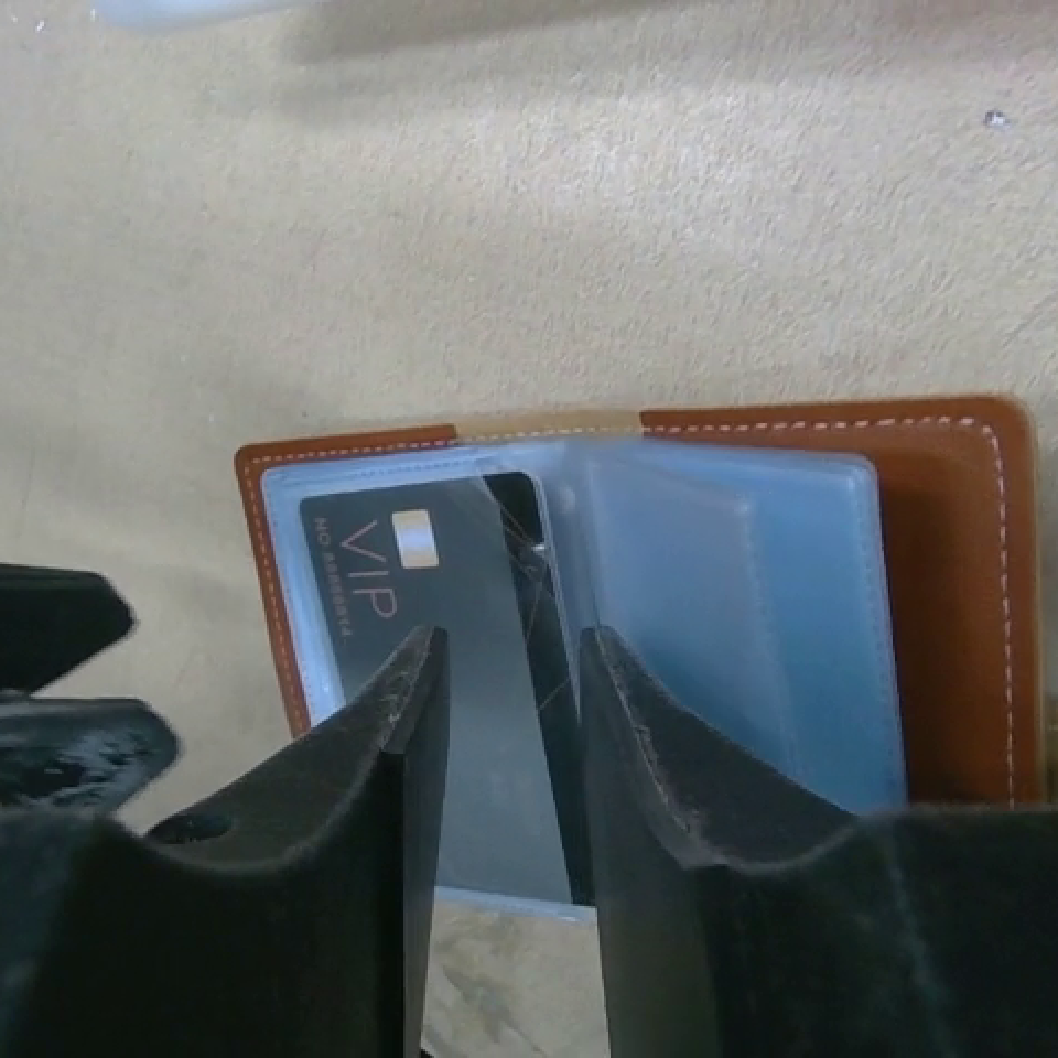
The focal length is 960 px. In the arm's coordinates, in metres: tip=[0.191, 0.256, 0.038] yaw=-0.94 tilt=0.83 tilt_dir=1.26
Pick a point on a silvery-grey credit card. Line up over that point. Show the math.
Silvery-grey credit card: at (424, 549)
Going straight down, the gripper lands at: (572, 610)
Error right in the picture ≈ -0.031 m
Error up in the picture ≈ 0.007 m
Picture right, in the arm's axes = (cos(yaw), sin(yaw)) = (cos(-0.94), sin(-0.94)) = (0.590, -0.808)
Picture up, in the arm's axes = (-sin(yaw), cos(yaw)) = (0.808, 0.590)
Move = error right · picture right + error up · picture up = -0.031 · (0.590, -0.808) + 0.007 · (0.808, 0.590) = (-0.013, 0.029) m
Target = tip + move = (0.191, 0.256) + (-0.013, 0.029) = (0.178, 0.285) m
Distance to move = √((-0.013)² + 0.029²) = 0.032 m
Already lined up (within 0.02 m)? 0.032 ≥ 0.02, so no
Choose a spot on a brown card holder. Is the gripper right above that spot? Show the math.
Brown card holder: at (1008, 748)
Going straight down, the gripper lands at: (572, 610)
Error right in the picture ≈ 0.070 m
Error up in the picture ≈ -0.001 m
Picture right, in the arm's axes = (cos(yaw), sin(yaw)) = (cos(-0.94), sin(-0.94)) = (0.590, -0.808)
Picture up, in the arm's axes = (-sin(yaw), cos(yaw)) = (0.808, 0.590)
Move = error right · picture right + error up · picture up = 0.070 · (0.590, -0.808) + (-0.001) · (0.808, 0.590) = (0.040, -0.057) m
Target = tip + move = (0.191, 0.256) + (0.040, -0.057) = (0.231, 0.199) m
Distance to move = √(0.040² + (-0.057)²) = 0.070 m
Lined up (within 0.02 m)? 0.070 ≥ 0.02, so no
